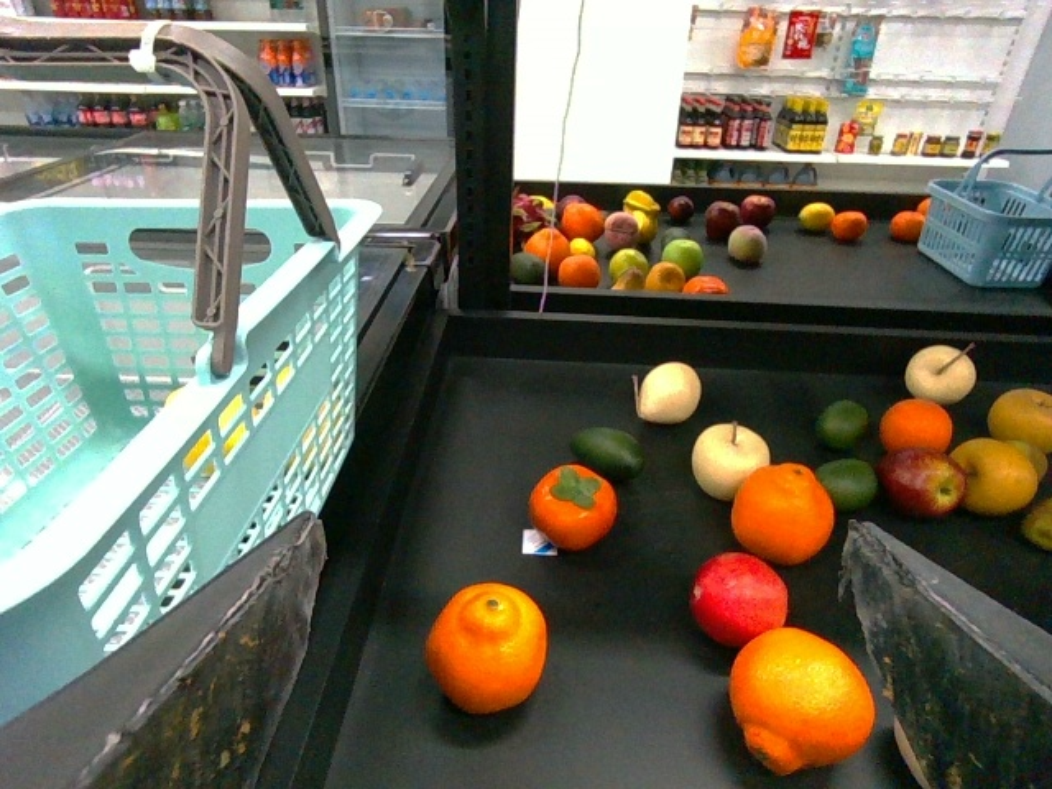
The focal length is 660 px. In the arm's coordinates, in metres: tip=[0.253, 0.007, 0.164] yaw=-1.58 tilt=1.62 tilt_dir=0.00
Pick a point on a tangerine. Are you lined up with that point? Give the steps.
Tangerine: at (489, 646)
Spot straight below the gripper: below the picture
Error right in the picture ≈ -0.025 m
Error up in the picture ≈ 0.253 m
Picture right, in the arm's axes = (cos(yaw), sin(yaw)) = (cos(-1.58), sin(-1.58)) = (-0.009, -1.000)
Picture up, in the arm's axes = (-sin(yaw), cos(yaw)) = (1.000, -0.009)
Move = error right × picture right + error up × picture up = -0.025 × (-0.009, -1.000) + 0.253 × (1.000, -0.009) = (0.253, 0.023) m
New position = tip + move = (0.253, 0.007) + (0.253, 0.023) = (0.506, 0.030) m
Distance to move = √(0.253² + 0.023²) = 0.254 m
Lined up (within 0.02 m)? 0.254 ≥ 0.02, so no
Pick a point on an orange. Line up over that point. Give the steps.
Orange: at (804, 699)
Spot straight below the gripper: below the picture
Error right in the picture ≈ 0.187 m
Error up in the picture ≈ 0.214 m
Picture right, in the arm's axes = (cos(yaw), sin(yaw)) = (cos(-1.58), sin(-1.58)) = (-0.009, -1.000)
Picture up, in the arm's axes = (-sin(yaw), cos(yaw)) = (1.000, -0.009)
Move = error right × picture right + error up × picture up = 0.187 × (-0.009, -1.000) + 0.214 × (1.000, -0.009) = (0.212, -0.189) m
New position = tip + move = (0.253, 0.007) + (0.212, -0.189) = (0.465, -0.182) m
Distance to move = √(0.212² + (-0.189)²) = 0.284 m
Lined up to begin with (within 0.02 m)? 0.284 ≥ 0.02, so no
